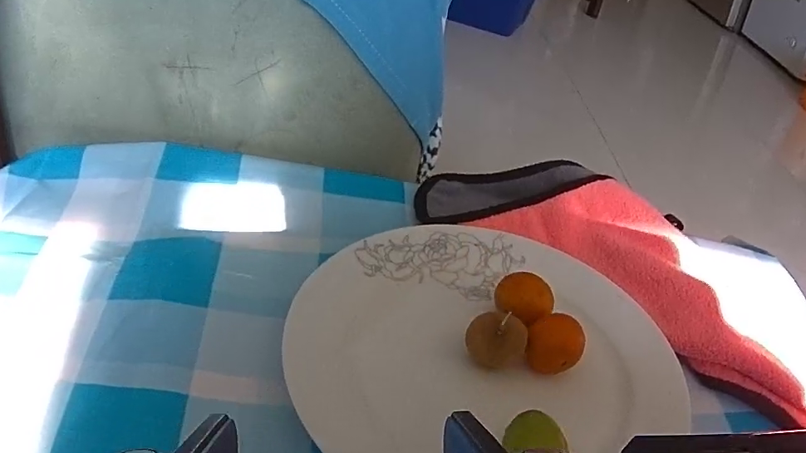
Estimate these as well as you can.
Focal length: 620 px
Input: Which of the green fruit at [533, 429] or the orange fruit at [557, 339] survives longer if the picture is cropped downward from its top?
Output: the green fruit
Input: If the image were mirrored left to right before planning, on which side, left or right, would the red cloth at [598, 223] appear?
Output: left
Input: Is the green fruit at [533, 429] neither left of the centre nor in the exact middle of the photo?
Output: yes
